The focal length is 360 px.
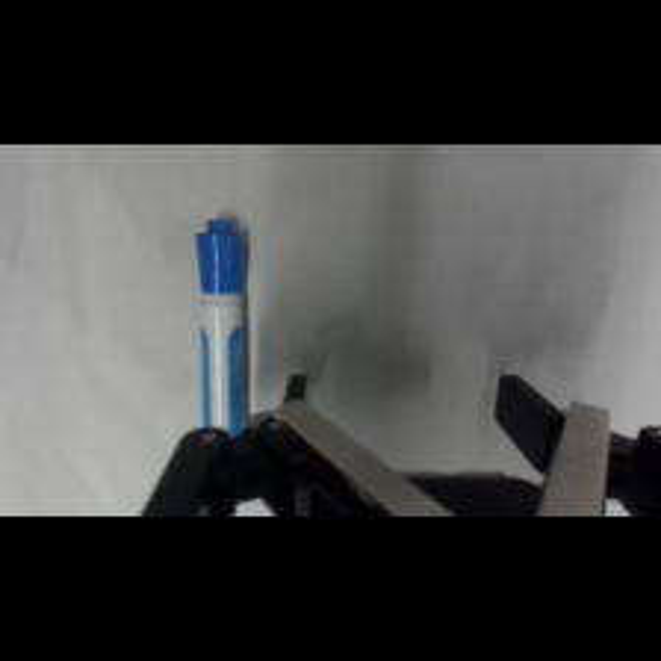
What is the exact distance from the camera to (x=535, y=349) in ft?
0.573

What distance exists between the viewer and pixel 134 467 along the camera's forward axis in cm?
17.7

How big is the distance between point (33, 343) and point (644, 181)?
28.3cm

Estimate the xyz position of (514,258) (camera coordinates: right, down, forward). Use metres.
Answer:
(0.084, -0.035, 0.164)

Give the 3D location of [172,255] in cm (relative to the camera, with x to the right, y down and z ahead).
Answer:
(-7.0, -3.5, 15.6)

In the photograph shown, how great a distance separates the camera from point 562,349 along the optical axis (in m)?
0.175

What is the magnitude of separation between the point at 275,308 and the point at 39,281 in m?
0.102

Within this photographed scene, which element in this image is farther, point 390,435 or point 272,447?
point 390,435

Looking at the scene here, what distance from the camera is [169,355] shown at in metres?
0.166

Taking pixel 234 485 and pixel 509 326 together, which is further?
pixel 509 326

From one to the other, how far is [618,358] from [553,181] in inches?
3.70

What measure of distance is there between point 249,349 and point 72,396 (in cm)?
8.6

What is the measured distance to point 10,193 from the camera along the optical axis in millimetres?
147

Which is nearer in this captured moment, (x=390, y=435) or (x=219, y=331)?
(x=219, y=331)

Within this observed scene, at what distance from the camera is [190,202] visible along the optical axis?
15.1 centimetres

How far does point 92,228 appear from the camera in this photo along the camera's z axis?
15.2 cm

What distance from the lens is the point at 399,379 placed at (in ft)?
0.573

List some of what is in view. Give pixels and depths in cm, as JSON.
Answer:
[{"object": "bare white table", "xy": [90, 296], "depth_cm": 15.8}, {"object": "blue pen", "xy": [219, 326], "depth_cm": 14.5}]
